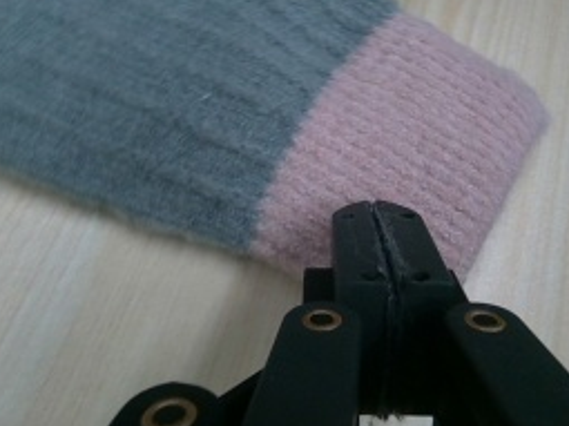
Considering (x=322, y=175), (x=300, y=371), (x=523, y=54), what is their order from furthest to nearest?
(x=523, y=54)
(x=322, y=175)
(x=300, y=371)

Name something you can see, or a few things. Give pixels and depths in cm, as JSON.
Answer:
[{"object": "pink cuff", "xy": [400, 150], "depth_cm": 13.6}]

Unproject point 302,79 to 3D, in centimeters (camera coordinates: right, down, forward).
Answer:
(0.5, -3.8, 13.9)

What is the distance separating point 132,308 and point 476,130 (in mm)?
107

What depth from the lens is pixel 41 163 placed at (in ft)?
0.40

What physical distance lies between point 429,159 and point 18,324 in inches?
4.32

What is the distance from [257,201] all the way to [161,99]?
0.124 ft

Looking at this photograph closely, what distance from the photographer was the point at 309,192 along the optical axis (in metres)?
0.13

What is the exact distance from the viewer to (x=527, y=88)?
0.15 meters

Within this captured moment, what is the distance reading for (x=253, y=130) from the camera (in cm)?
13.2

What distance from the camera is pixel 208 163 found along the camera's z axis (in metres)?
0.13

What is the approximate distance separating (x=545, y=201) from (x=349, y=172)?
0.06 metres

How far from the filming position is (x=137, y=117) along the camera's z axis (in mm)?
128

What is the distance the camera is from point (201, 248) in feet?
0.39

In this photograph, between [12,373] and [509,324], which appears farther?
[12,373]

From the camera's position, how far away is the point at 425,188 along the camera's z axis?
0.13 meters

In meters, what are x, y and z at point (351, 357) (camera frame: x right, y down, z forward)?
(0.009, 0.019, 0.063)

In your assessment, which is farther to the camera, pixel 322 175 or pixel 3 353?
pixel 322 175
